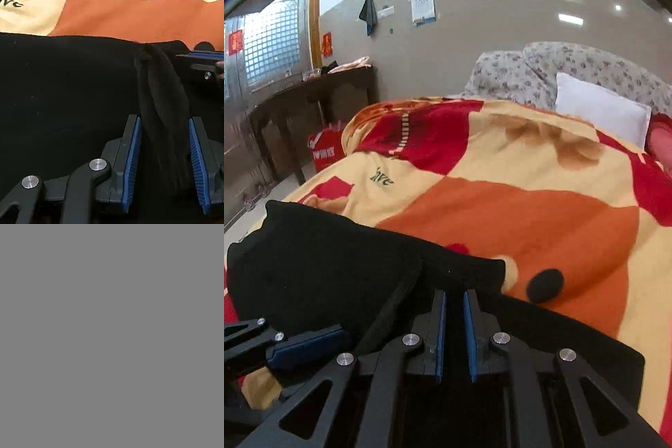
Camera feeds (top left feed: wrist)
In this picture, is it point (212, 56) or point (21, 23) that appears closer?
point (212, 56)

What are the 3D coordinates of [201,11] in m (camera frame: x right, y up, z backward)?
(0.121, 0.139, -0.271)

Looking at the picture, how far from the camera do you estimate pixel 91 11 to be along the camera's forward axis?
245 mm

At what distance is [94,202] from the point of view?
7.3cm

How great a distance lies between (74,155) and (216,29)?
24.5cm

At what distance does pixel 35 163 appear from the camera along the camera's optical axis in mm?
112

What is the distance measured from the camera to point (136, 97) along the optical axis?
0.143 metres

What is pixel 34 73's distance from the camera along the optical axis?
13.8cm

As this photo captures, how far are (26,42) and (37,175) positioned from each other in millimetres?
93

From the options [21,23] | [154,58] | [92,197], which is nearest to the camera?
[92,197]

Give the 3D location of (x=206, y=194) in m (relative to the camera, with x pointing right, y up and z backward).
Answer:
(0.031, -0.030, -0.070)

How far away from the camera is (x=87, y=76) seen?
0.471 ft

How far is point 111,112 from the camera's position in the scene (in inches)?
5.31

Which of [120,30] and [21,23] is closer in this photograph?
[21,23]

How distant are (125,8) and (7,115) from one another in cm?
20.4

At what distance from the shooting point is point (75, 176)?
0.081 metres

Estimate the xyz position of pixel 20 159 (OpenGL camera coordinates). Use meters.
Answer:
(-0.049, -0.026, -0.112)

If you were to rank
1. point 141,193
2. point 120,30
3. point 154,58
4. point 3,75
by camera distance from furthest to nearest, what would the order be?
point 120,30
point 154,58
point 3,75
point 141,193

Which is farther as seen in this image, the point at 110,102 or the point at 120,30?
the point at 120,30

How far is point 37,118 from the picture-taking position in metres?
0.125

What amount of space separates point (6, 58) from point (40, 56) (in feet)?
0.081

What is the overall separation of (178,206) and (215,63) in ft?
0.284

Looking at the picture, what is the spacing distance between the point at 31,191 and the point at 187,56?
127mm
